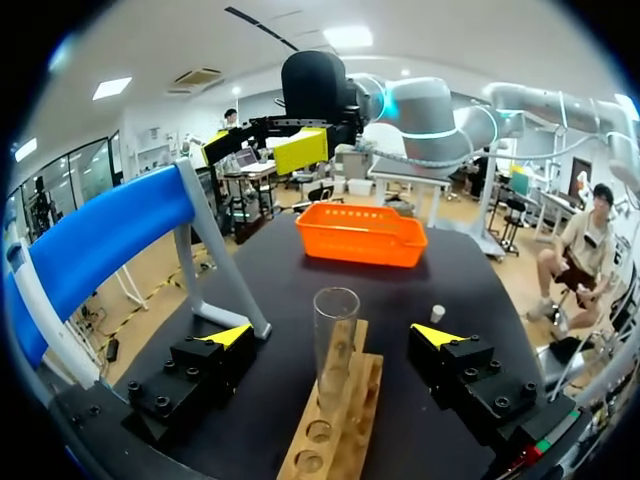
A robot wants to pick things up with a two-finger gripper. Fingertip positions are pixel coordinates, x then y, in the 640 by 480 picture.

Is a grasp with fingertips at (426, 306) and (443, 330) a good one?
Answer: Yes

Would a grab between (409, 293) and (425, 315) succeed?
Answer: No

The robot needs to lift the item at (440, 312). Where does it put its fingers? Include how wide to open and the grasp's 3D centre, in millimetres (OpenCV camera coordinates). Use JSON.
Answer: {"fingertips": [[425, 313], [446, 322]], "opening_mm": 43, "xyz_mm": [182, 118, 323]}

